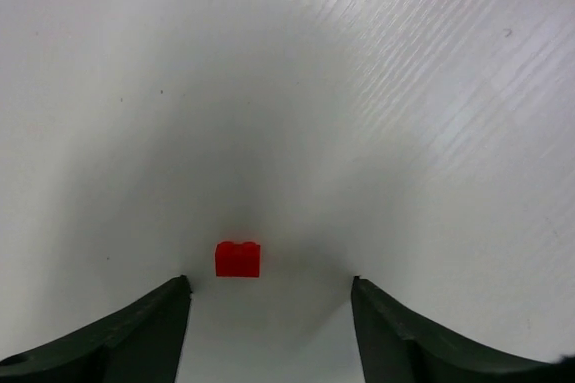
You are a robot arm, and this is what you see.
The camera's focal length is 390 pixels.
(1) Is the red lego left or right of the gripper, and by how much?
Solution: Left by 0.4 inches.
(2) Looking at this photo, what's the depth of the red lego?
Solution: 5.5 inches.
